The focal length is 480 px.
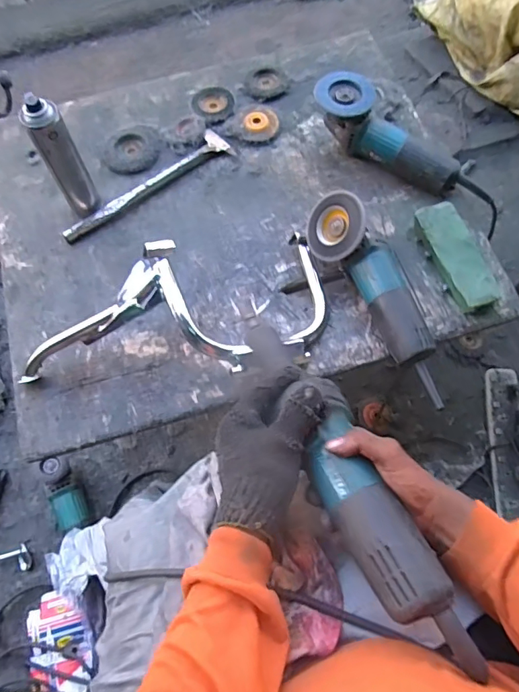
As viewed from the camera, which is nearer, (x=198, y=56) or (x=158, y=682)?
(x=158, y=682)

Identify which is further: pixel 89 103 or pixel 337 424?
pixel 89 103

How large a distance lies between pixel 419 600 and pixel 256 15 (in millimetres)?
1913

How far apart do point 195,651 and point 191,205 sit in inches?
25.58

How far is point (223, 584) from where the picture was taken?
383mm

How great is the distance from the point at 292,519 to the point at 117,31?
69.40 inches

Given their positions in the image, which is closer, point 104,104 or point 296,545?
point 296,545

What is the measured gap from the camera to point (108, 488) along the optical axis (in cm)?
103.6

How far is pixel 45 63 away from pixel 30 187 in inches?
43.28

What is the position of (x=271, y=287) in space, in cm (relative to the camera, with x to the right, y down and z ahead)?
(2.0, -9.2, 75.8)

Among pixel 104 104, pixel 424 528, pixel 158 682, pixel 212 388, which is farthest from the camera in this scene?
pixel 104 104

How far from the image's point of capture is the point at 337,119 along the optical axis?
30.83 inches

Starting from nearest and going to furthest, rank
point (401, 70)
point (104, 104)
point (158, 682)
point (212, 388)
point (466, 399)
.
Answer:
1. point (158, 682)
2. point (212, 388)
3. point (104, 104)
4. point (466, 399)
5. point (401, 70)

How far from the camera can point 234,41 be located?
5.380ft

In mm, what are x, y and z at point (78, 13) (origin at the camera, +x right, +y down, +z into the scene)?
(-629, -1155, 1662)

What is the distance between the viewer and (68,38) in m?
1.641

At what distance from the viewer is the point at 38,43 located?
163.1 centimetres

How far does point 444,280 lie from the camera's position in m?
0.733

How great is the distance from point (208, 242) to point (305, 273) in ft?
0.544

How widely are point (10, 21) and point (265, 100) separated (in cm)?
133.5

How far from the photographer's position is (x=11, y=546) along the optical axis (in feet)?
3.236

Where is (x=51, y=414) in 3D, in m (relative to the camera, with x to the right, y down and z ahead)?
(-0.294, 0.097, 0.676)

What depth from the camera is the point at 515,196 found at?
4.173 feet
